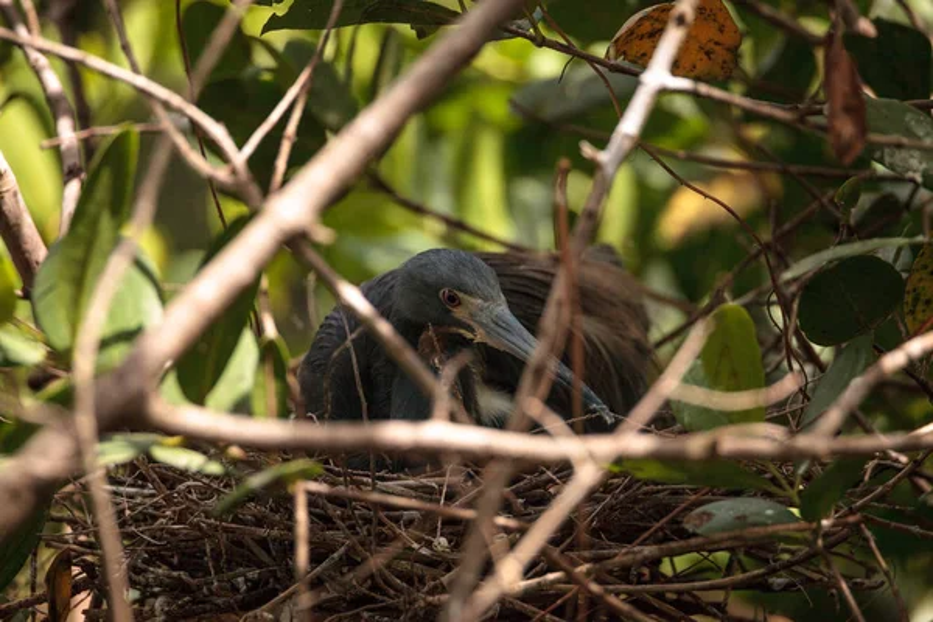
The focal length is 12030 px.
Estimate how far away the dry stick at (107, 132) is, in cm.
680.5
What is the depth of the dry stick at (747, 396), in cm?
681.2
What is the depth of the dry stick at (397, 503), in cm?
684.3
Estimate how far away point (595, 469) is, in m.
6.65
